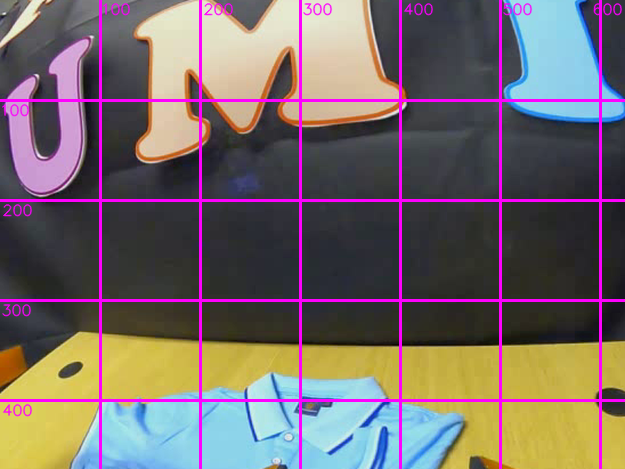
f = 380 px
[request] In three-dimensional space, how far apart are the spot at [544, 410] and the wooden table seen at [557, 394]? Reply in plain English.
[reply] A string stretched from the spot at [544, 410] to the wooden table seen at [557, 394] would measure 3.3 centimetres.
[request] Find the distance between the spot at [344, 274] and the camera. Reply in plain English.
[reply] Looking through the camera, the spot at [344, 274] is about 45.3 centimetres away.
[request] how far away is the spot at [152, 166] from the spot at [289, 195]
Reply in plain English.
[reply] The direct distance between the spot at [289, 195] and the spot at [152, 166] works out to 20.4 centimetres.
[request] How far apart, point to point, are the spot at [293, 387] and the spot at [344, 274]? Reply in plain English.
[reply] The distance separating the spot at [293, 387] and the spot at [344, 274] is roughly 17.0 centimetres.
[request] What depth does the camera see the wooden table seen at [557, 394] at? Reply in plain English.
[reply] In camera coordinates, the wooden table seen at [557, 394] has a depth of 29.8 centimetres.
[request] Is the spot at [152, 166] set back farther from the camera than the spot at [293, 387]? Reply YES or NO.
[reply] YES
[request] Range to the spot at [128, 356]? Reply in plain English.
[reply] The estimated depth of the spot at [128, 356] from the camera is 52.6 centimetres.
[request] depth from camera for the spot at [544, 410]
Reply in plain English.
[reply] From the lens, the spot at [544, 410] is about 28.2 centimetres away.
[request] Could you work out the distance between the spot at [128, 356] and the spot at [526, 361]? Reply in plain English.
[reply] A string stretched from the spot at [128, 356] to the spot at [526, 361] would measure 60.8 centimetres.
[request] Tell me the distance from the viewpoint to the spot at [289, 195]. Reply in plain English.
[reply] Measured from the camera, the spot at [289, 195] is 43.8 centimetres away.
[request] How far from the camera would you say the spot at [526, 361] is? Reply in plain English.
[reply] The range from the camera to the spot at [526, 361] is 37.0 centimetres.
